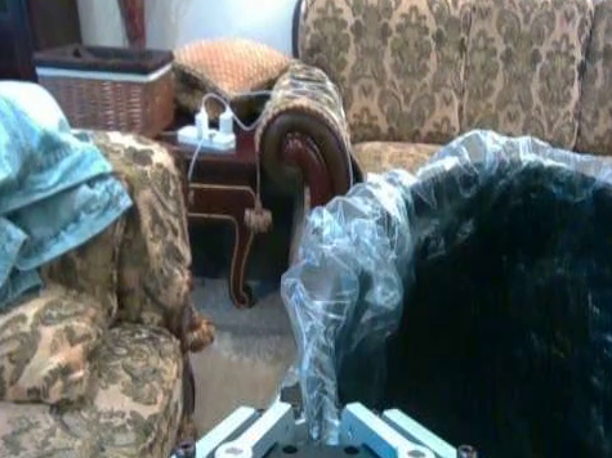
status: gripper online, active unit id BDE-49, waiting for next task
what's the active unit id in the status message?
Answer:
the active unit id is BDE-49.
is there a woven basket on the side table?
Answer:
yes, a brown woven basket is sitting on the side table.
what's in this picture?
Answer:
a living room with patterned sofas, a dark wooden side table, blue fabric draped over a chair, and a big dark thing edged with clear plastic in front of the gripper.
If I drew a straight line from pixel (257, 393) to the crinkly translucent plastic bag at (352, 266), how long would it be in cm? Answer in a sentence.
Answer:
It comes to 128.9 cm.
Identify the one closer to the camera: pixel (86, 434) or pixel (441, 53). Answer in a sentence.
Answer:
The closer one is pixel (86, 434).
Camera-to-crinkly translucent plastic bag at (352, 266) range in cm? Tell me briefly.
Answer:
Estimated at 18.8 cm.
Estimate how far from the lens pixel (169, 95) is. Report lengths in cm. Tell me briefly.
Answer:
Depth: 166.5 cm.
